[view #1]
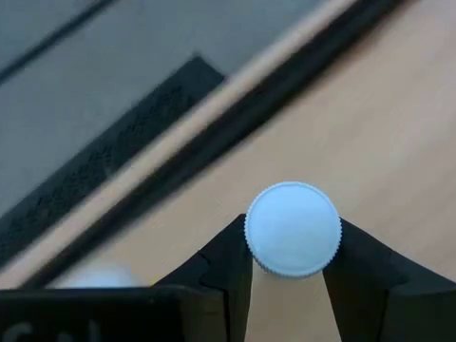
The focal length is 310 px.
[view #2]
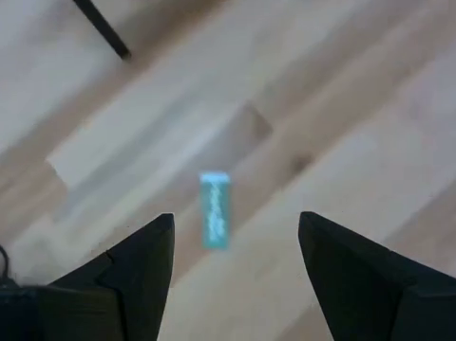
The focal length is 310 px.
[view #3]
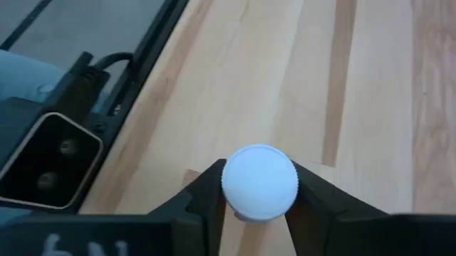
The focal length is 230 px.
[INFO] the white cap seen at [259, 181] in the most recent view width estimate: 0.026 metres.
